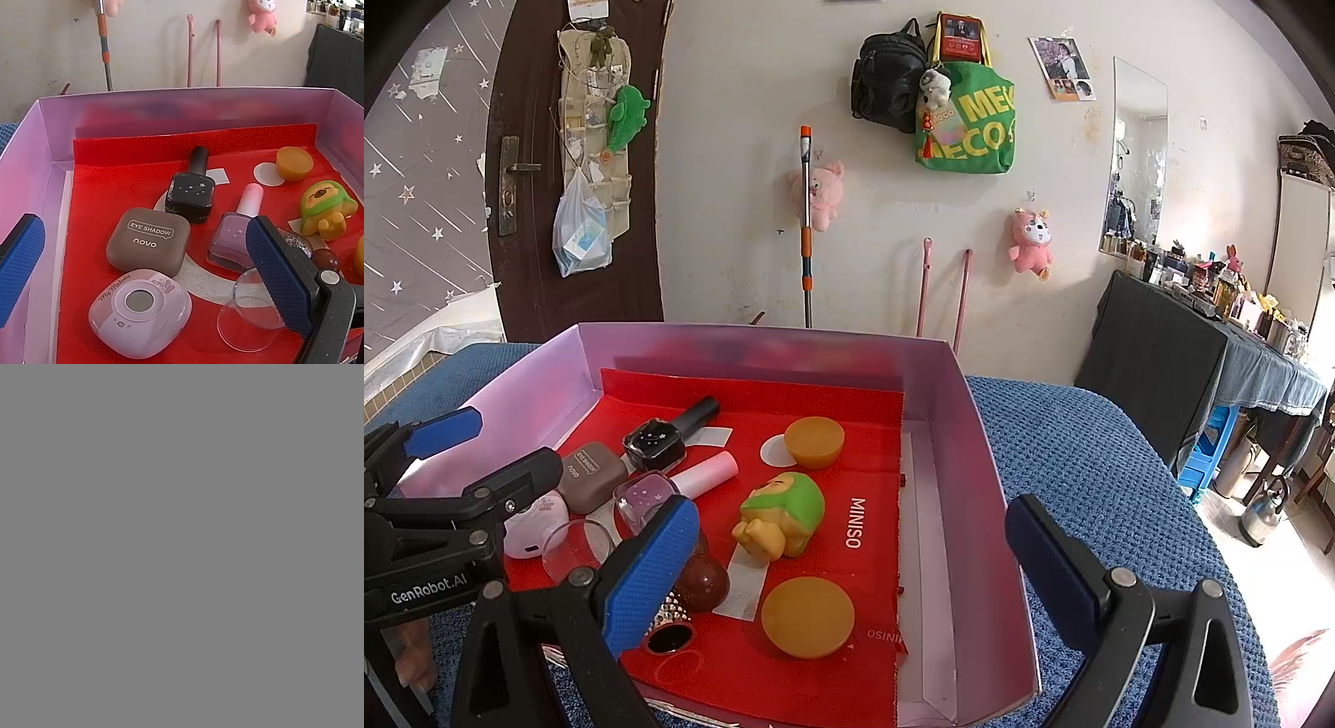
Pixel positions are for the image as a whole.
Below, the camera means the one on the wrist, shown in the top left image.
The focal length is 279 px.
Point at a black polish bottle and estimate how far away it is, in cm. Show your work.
Position in the image: (191, 195)
Edge pixels: (173, 176), (214, 191)
Span in the image = sqrt((214 - 173)^2 + (191 - 176)^2) = 44 px
Actual span ≈ 3.3 cm
Depth = focal length * actual span / span in the image = 279 * 3.3 / 44 = 20.9 cm
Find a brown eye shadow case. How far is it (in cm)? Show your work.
Position in the image: (148, 245)
Edge pixels: (111, 235), (185, 250)
Span in the image = sqrt((185 - 111)^2 + (250 - 235)^2) = 76 px
Actual span ≈ 4.7 cm
Depth = focal length * actual span / span in the image = 279 * 4.7 / 76 = 17.3 cm
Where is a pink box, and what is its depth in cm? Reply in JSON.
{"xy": [11, 170], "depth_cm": 16.3}
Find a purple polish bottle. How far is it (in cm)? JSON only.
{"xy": [230, 240], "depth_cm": 16.0}
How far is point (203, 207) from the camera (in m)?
0.19
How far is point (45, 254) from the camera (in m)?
0.17
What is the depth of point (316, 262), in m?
0.14
